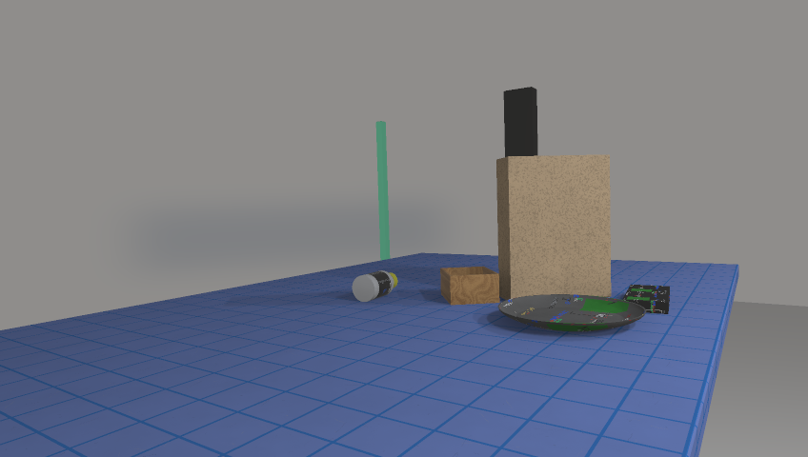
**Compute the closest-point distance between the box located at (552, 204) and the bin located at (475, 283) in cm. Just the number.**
1.3

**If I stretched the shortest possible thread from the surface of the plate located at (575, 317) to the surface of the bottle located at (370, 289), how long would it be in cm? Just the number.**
22.4

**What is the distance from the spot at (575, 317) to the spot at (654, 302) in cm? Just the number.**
12.4

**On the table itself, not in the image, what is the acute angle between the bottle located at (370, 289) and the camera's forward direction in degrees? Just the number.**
28

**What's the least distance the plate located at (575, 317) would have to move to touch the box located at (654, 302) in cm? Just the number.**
1.0

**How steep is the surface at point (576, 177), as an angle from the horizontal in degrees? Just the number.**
90

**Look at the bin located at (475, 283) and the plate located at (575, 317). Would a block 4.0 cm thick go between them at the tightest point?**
Yes.

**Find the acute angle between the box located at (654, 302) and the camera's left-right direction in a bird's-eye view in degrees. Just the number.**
62

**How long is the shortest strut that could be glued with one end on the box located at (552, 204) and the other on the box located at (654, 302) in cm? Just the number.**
2.7

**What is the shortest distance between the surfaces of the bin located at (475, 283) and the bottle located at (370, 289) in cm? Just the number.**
8.0

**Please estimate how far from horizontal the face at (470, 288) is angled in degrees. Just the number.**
90

